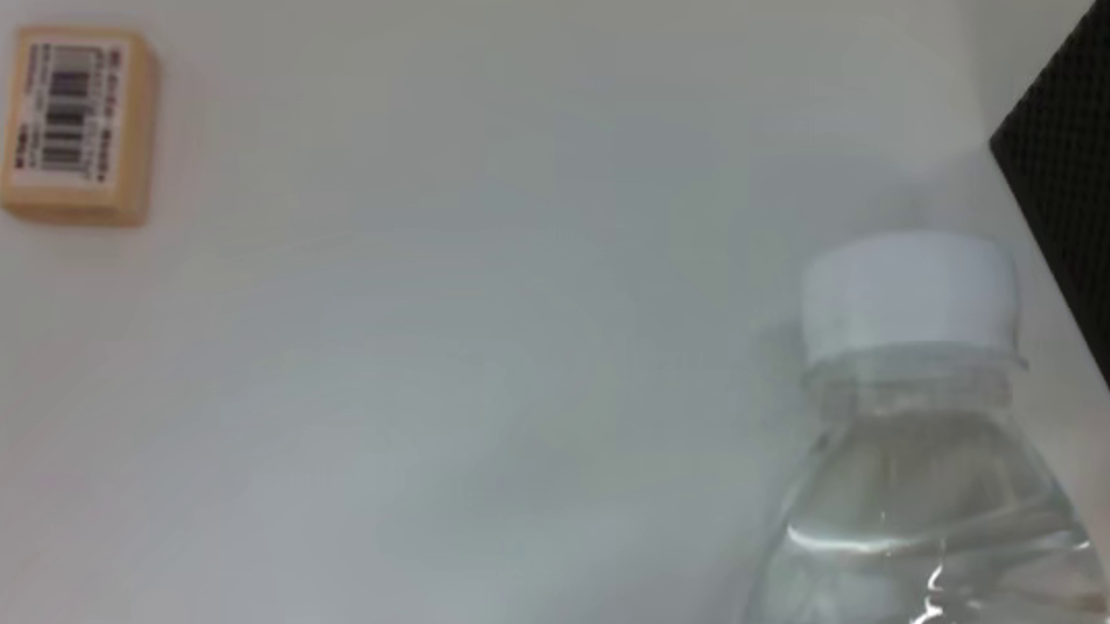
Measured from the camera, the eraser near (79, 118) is 21.4 cm away.
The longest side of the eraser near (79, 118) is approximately 3.4 cm.
